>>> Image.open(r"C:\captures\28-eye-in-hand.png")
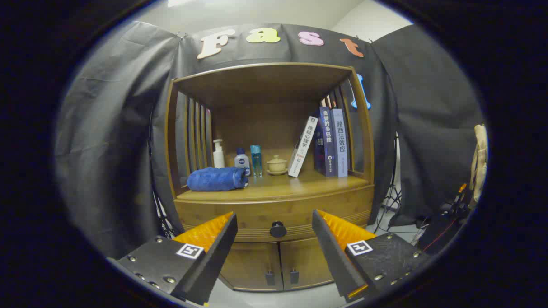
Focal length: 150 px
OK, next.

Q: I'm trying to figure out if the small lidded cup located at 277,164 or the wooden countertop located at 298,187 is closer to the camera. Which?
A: wooden countertop
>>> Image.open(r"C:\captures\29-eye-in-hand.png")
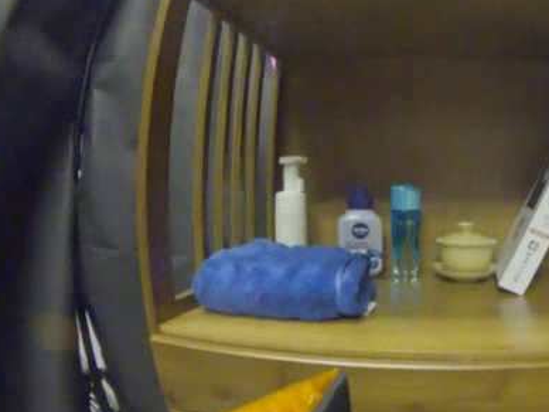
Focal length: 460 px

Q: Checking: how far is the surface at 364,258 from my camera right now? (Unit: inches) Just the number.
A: 18.4
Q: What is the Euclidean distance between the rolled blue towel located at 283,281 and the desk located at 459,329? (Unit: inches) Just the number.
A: 6.6
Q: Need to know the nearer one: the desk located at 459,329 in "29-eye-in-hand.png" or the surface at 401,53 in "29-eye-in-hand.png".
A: desk located at 459,329 in "29-eye-in-hand.png"
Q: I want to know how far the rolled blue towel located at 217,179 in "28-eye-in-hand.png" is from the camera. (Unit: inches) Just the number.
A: 14.9
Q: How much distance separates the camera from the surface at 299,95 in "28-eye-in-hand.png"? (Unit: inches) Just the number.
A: 22.8
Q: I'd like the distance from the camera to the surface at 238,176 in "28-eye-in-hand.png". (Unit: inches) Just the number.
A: 15.4
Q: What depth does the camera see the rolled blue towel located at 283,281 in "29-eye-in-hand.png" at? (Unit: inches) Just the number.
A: 16.9
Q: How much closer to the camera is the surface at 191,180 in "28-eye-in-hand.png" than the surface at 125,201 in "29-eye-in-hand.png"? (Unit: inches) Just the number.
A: 16.9
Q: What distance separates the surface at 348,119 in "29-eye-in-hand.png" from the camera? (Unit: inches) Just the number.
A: 27.3
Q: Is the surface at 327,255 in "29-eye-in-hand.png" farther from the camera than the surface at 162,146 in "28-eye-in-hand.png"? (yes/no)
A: No.
